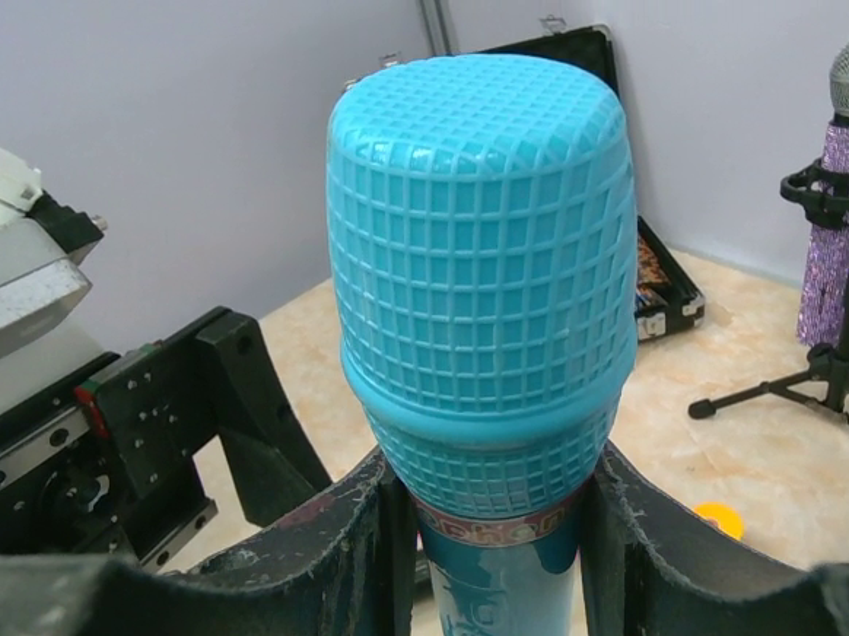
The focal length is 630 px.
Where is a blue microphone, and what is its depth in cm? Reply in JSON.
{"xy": [482, 181], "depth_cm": 6.5}
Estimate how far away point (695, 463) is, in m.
0.515
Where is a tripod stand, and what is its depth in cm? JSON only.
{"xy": [835, 210], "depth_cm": 44.4}
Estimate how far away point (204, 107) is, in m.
0.706
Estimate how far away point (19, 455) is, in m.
0.187
